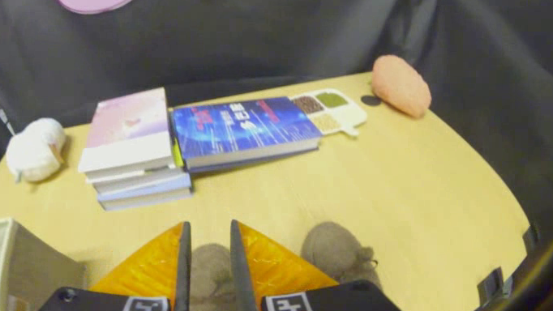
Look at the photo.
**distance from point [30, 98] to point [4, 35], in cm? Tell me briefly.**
The actual distance between point [30, 98] and point [4, 35] is close to 26.4 cm.

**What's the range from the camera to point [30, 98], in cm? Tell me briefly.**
Measured from the camera, point [30, 98] is 54.8 cm away.

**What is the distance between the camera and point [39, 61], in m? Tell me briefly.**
Looking through the camera, point [39, 61] is about 0.493 m away.

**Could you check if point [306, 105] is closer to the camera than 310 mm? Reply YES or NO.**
NO

